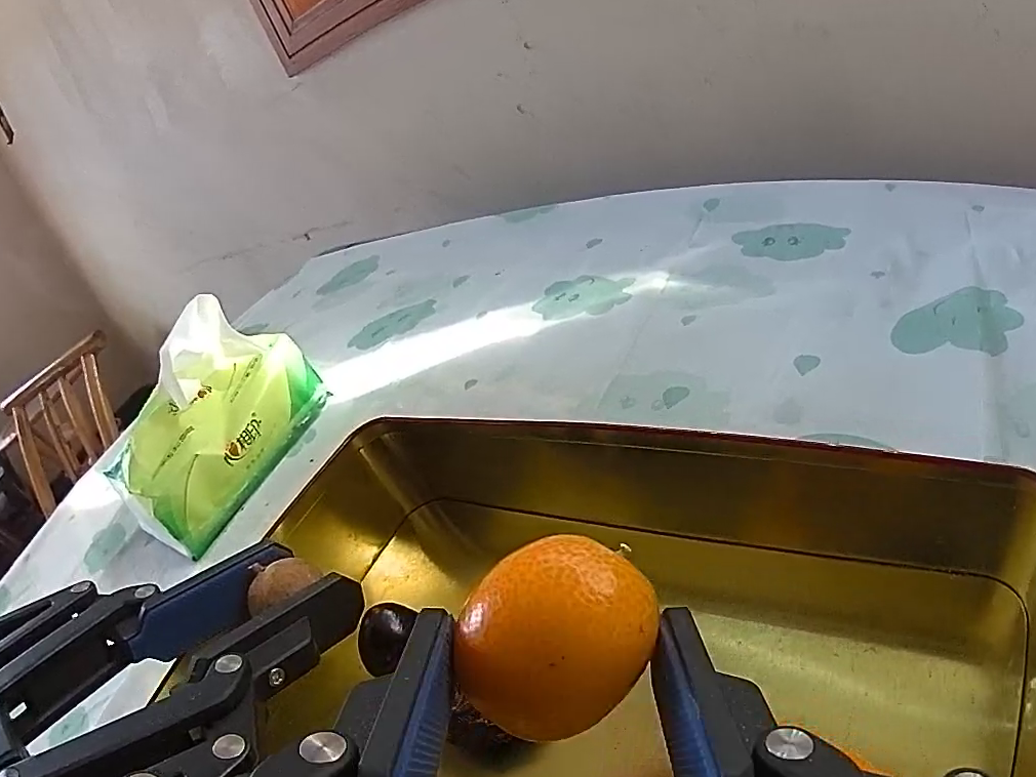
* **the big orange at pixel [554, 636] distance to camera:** 0.102 m
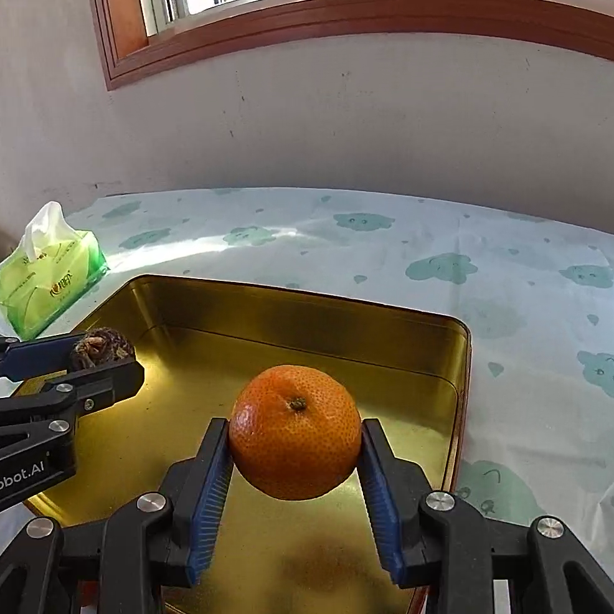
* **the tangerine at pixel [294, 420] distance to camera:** 0.102 m
